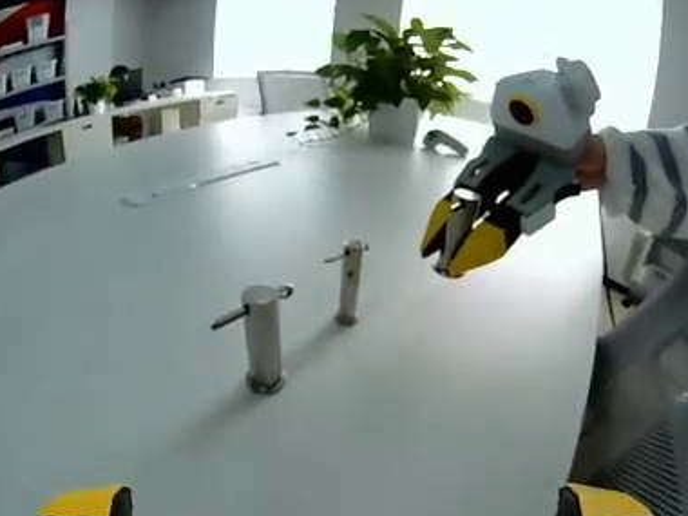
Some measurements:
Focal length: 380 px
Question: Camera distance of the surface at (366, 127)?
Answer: Roughly 1.132 meters.

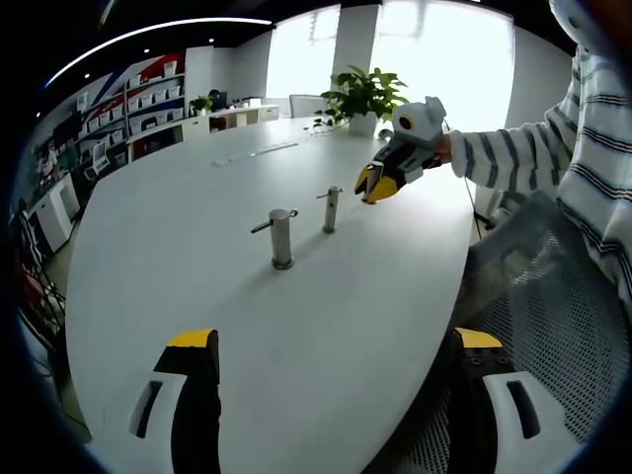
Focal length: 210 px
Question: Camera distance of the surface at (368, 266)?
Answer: Roughly 0.245 meters.

